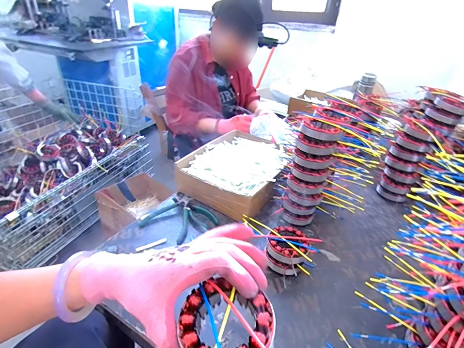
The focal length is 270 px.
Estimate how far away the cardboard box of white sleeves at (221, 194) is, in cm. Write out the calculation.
Opposite edges: (175, 181), (274, 181)
Real size ≈ 29.2 cm
Size in the image = 274 - 175 = 99 px
Depth = focal length · real size / size in the image = 270 · 29.2 / 99 = 79.6 cm
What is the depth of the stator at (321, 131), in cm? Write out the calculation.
Opposite edges: (301, 124), (340, 137)
Real size ≈ 9.1 cm
Size in the image = √((340 - 301)² + (137 - 124)²) = 41 px
Depth = focal length · real size / size in the image = 270 · 9.1 / 41 = 59.9 cm
